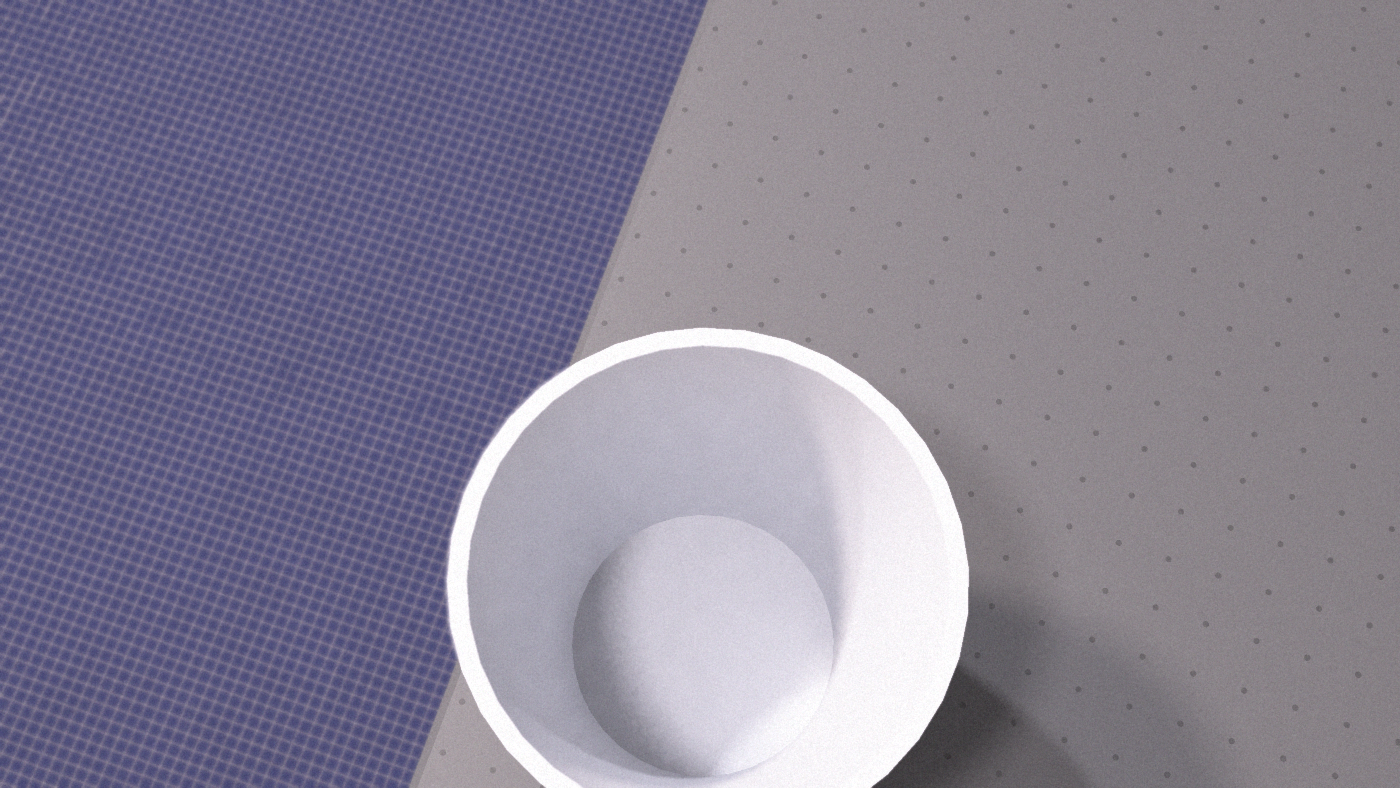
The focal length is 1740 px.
the cup at <708, 572> depth from viewpoint (millimeters): 349
the spot at <823, 168> depth (from camera) (millimeters): 379
closer to camera (the spot at <753, 494> vs the spot at <453, 630>): spot at <453, 630>
the spot at <963, 251> observed depth (millimeters): 373
the spot at <701, 323> camera distance (millimeters): 368
camera-to-spot at <1020, 430> distance (millimeters): 362
